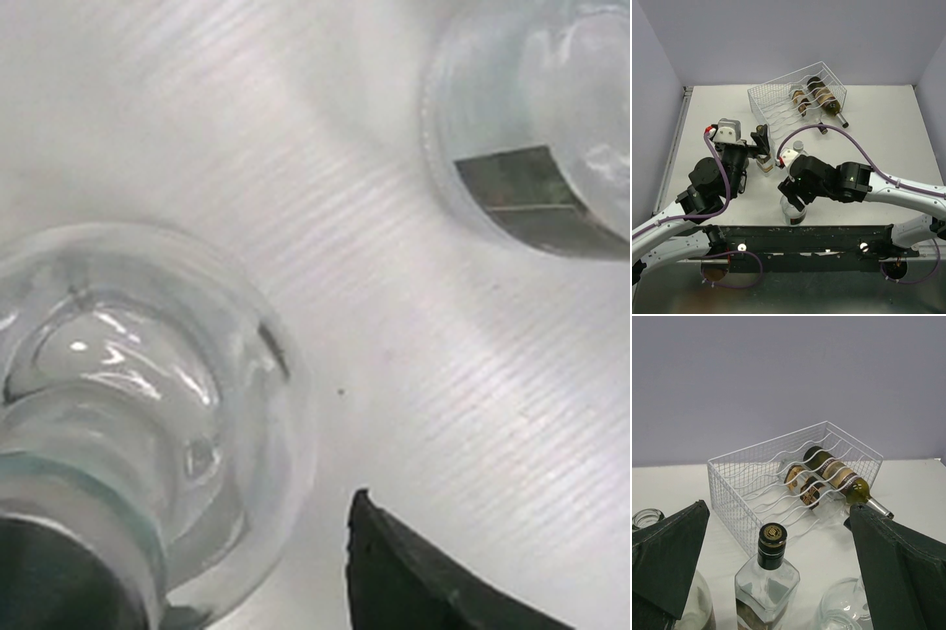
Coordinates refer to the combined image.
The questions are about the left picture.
- Of pixel (x=354, y=392) and pixel (x=60, y=613), is the latter farther from the camera? (yes/no)
- no
- What's the depth to pixel (x=436, y=359) in metres? A rough figure will do. Tell me briefly.
- Close to 0.35 m.
- Quick sanity check: pixel (x=468, y=138) more than 0.5 m out from the camera? (yes/no)
- no
- i need the depth for pixel (x=569, y=206)
Report lengths in metres. A rough figure will do. Tell me briefly.
- Looks like 0.24 m.
- What is the depth value of pixel (x=610, y=362) in metres? A rough figure will do. Tell me briefly.
- About 0.36 m.
- Pixel (x=265, y=281) is how far from the camera in metres? A rough figure will do. Tell me briefly.
- 0.34 m or so.
- Tell me the distance between pixel (x=569, y=206) and pixel (x=60, y=613). Report lengths in metres. A rough figure will do. Tell me briefly.
- Just about 0.17 m.
